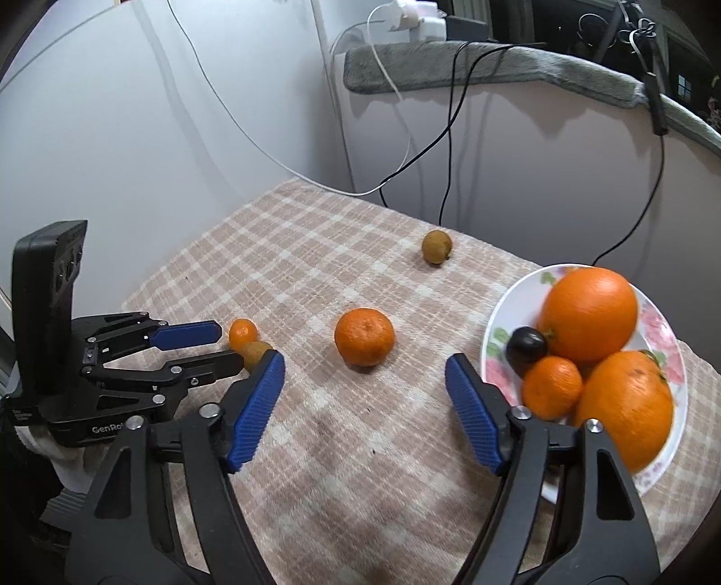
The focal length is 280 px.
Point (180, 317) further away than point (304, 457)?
Yes
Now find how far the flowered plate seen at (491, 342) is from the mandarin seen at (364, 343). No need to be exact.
About 0.08 m
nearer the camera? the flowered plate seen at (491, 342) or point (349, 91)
The flowered plate seen at (491, 342)
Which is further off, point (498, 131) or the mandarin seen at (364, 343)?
Point (498, 131)
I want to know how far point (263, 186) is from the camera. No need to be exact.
About 0.40 m
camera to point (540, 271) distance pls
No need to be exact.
About 0.18 m
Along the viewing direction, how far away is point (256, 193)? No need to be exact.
About 0.40 m
